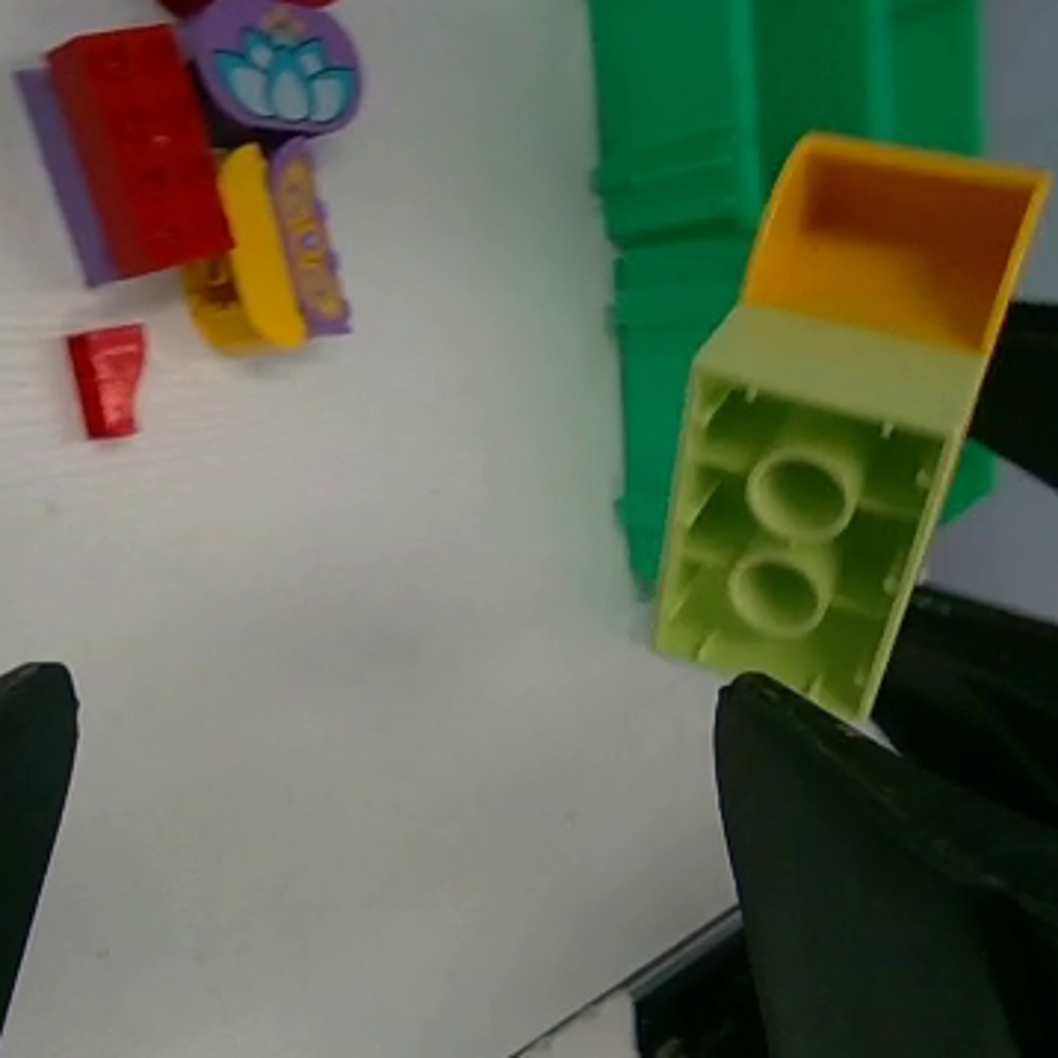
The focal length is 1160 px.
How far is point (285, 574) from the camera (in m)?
0.398
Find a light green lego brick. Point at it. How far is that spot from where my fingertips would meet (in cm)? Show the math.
Where the fingertips would meet: at (386, 693), depth ≈ 14.9 cm
Light green lego brick: at (826, 427), depth ≈ 14.3 cm
Forward = object depth − fingertip depth = 14.3 − 14.9 = -0.6 cm
Right of the fingertips ≈ 5.5 cm
Down from the fingertips ≈ -3.4 cm
Total distance = √(forward² + right² + down²) = √((-0.6)² + 5.5² + (-3.4)²) = 6.5 cm
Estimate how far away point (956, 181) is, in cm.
14.8
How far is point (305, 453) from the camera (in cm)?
40.1
